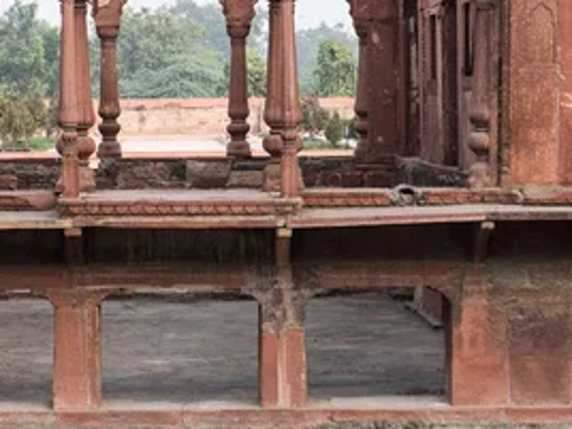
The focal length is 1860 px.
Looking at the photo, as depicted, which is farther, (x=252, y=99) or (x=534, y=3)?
(x=252, y=99)

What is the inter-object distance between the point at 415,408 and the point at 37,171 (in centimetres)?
878

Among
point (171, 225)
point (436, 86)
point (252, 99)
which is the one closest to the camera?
point (171, 225)

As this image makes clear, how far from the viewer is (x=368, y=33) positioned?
21.2 metres

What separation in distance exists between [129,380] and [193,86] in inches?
2222

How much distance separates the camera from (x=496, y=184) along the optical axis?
13593mm

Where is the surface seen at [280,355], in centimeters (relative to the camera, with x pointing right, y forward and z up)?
(-4, 1328, -100)

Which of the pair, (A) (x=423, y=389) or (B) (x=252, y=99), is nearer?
(A) (x=423, y=389)

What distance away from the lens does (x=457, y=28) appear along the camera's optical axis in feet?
57.3

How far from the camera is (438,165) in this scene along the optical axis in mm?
18222

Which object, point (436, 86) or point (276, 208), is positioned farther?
point (436, 86)

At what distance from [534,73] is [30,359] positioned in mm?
5476

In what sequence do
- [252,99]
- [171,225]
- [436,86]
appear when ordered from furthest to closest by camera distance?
1. [252,99]
2. [436,86]
3. [171,225]

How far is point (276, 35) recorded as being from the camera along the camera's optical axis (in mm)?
13093

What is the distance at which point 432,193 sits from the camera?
13.5 m

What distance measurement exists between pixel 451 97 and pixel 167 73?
54689 mm

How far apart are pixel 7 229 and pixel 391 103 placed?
354 inches

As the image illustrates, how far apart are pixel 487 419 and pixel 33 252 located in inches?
135

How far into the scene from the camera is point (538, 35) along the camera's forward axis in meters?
13.5

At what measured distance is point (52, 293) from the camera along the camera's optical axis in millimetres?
13186

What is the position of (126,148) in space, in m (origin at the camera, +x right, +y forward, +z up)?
(-3.71, 43.33, 1.54)

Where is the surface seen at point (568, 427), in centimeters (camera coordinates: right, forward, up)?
(198, 1318, -149)

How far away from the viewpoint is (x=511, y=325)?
1337 centimetres
